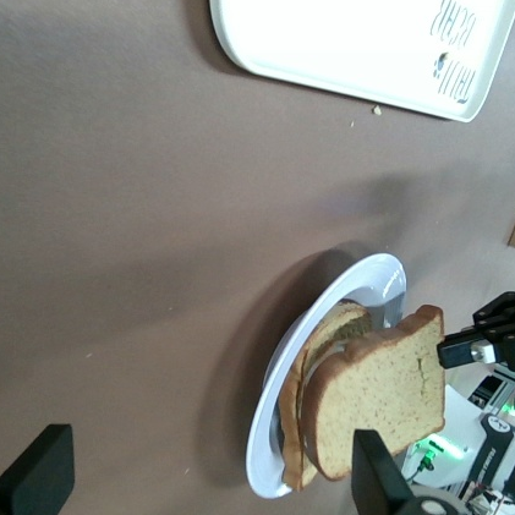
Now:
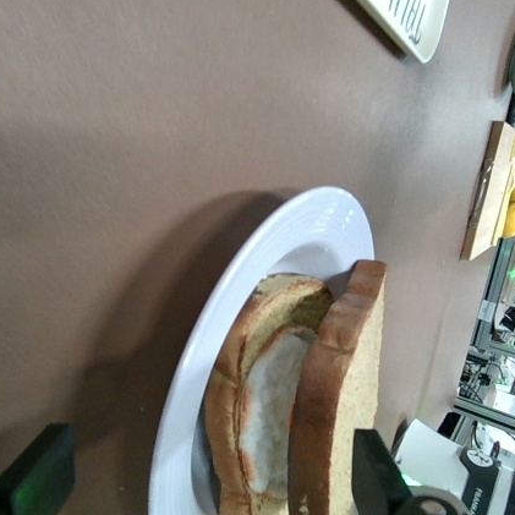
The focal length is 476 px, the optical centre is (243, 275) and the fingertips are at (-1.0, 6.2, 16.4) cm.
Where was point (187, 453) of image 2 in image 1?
[268, 419]
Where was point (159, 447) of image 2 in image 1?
[256, 415]
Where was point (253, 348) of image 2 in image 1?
[312, 356]
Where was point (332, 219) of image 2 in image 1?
[377, 272]
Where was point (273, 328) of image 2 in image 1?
[326, 342]
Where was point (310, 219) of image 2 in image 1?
[361, 274]
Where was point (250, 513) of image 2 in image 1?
[302, 455]
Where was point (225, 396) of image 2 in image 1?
[292, 386]
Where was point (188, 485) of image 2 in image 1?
[267, 437]
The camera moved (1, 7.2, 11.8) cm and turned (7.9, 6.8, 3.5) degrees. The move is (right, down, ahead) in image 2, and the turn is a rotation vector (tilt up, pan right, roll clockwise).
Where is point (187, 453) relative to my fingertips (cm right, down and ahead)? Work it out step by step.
In image 1: (268, 419)
Lens distortion: small
With the camera's turn undone = (268, 419) rotated by (-7.9, -6.8, -3.5) degrees = (223, 494)
Parallax in y = 494 - 453 = 41 px
Pixels from centre = 494 - 275 = 219 px
Depth = (focal length * move down - pixels from centre * move ahead) / parallax = (476 * 7.2 - 219 * 11.8) / 41 = (3427.2 - 2584.2) / 41 = 843 / 41 = 20.6 cm
Right of the camera = (x - centre x) * depth / focal length = (187 - 243) * 20.6 / 476 = -2.4 cm
Down from the camera = (y - centre y) * depth / focal length = (453 - 275) * 20.6 / 476 = 7.7 cm
From the fingertips = (right, down, depth) - fingertips = (-2.4, 7.7, 20.6) - (-1.0, 6.2, 16.4) = (-1.4, 1.5, 4.2) cm
Between the fingers? no
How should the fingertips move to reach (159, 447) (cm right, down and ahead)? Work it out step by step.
In image 1: (256, 415)
Lens distortion: small
With the camera's turn undone = (256, 415) rotated by (-7.9, -6.8, -3.5) degrees = (210, 491)
Parallax in x = 210 - 159 = 51 px
Pixels from centre = 210 - 243 = -33 px
Depth = (focal length * move right - pixels from centre * move ahead) / parallax = (476 * 1 - (-33) * 11.8) / 51 = (476 - (-389.4)) / 51 = 865.4 / 51 = 17.0 cm
Right of the camera = (x - centre x) * depth / focal length = (159 - 243) * 17.0 / 476 = -3.0 cm
Down from the camera = (y - centre y) * depth / focal length = (447 - 275) * 17.0 / 476 = 6.1 cm
From the fingertips = (right, down, depth) - fingertips = (-3.0, 6.1, 17.0) - (-1.0, 6.2, 16.4) = (-2.0, -0.1, 0.6) cm
Between the fingers? maybe
